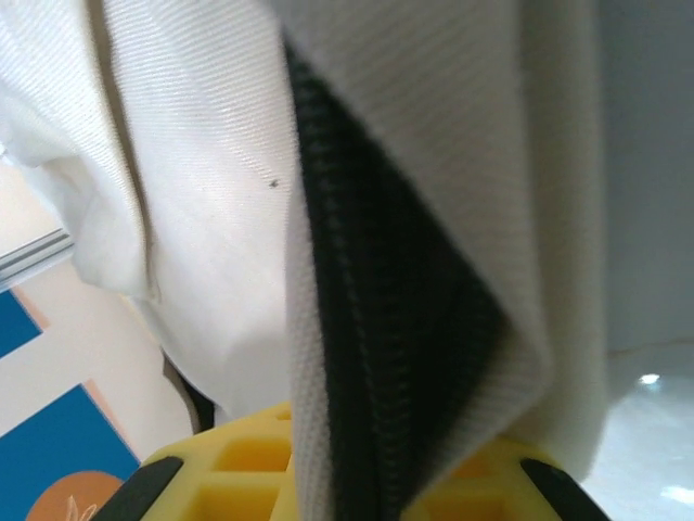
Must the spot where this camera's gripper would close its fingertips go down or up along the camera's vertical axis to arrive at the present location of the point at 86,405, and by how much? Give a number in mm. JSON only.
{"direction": "down", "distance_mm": 204}

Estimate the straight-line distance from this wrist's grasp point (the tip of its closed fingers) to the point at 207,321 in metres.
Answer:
0.116

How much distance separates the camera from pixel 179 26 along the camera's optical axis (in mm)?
85

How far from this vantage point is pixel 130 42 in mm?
99

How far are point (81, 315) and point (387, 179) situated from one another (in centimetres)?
82.8

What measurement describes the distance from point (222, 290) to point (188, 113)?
7.3cm

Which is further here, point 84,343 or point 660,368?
point 84,343

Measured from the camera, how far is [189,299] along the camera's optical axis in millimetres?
194

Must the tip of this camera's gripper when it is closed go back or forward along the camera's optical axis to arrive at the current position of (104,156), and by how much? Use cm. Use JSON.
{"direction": "forward", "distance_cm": 4.4}

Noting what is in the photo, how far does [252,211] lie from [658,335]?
0.089 meters

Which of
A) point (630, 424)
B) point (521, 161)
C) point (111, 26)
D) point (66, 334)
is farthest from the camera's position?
point (66, 334)

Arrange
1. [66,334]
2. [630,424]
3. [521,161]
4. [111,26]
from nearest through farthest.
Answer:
[521,161], [630,424], [111,26], [66,334]

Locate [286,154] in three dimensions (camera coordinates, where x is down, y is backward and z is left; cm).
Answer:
(-2.2, -9.0, 1.2)

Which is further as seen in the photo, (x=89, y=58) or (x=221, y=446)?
(x=89, y=58)

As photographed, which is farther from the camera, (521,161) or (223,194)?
(223,194)

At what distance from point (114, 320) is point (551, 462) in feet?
2.667

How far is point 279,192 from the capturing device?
0.099m

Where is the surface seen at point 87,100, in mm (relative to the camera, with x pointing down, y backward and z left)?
(-45, -118, 72)

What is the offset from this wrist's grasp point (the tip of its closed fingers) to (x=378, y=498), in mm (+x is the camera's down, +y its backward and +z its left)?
(-4, 40, -3)

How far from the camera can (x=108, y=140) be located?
5.09 inches

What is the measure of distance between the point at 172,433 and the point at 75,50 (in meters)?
0.731

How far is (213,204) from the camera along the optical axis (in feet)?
0.404

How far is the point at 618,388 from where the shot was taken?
0.071 meters

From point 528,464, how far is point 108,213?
7.40 inches

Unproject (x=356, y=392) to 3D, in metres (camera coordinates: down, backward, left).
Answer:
(0.016, -0.052, -0.002)

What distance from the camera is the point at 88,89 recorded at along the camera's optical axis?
0.376 feet

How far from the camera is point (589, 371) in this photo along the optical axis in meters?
0.071
